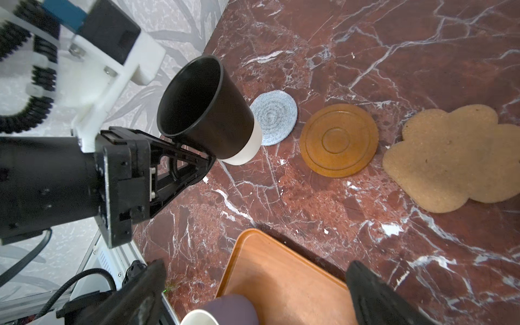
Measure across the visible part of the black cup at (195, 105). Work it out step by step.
Real size ~ 10.6 cm
Endpoints: (176, 75), (229, 157)
Size in the image = sqrt((229 - 176)**2 + (157 - 75)**2) = 98 px
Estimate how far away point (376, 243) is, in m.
0.23
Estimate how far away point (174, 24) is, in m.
0.50
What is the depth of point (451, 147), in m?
0.22
